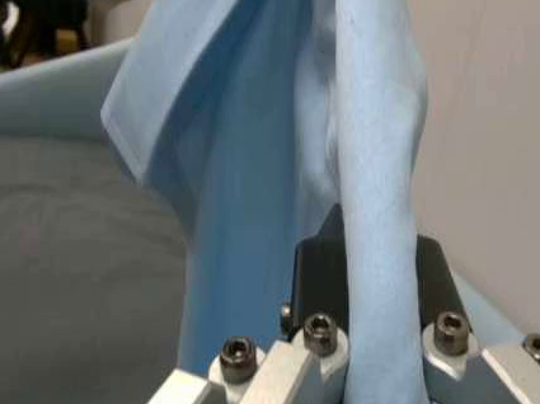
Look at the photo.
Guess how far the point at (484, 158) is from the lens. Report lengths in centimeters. about 65.5cm
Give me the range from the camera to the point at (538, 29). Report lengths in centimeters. about 58.2cm
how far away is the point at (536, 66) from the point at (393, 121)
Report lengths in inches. about 24.2in
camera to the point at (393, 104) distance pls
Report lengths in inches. about 4.4in
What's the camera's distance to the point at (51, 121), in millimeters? about 1579mm
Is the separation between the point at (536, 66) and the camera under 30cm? no
